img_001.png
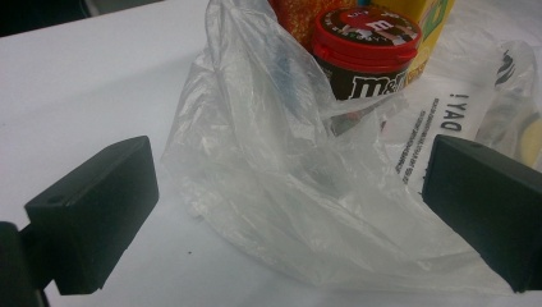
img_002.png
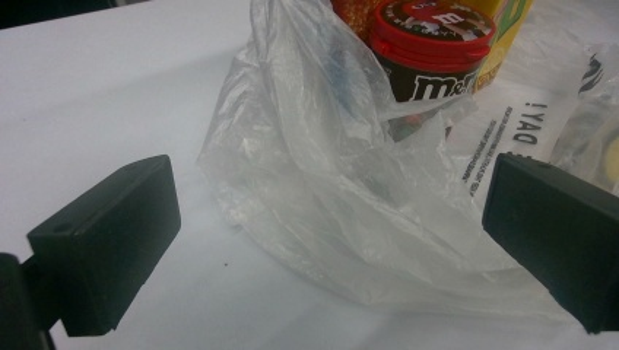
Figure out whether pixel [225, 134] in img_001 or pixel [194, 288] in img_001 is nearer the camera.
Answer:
Pixel [194, 288] in img_001.
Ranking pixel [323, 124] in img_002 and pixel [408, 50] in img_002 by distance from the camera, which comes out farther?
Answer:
Pixel [408, 50] in img_002.
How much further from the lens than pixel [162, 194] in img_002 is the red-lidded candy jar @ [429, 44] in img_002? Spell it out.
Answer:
Seven centimetres.
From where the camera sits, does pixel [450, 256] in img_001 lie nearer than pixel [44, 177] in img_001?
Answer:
Yes.
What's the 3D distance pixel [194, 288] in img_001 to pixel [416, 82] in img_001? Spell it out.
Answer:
Twenty-five centimetres.
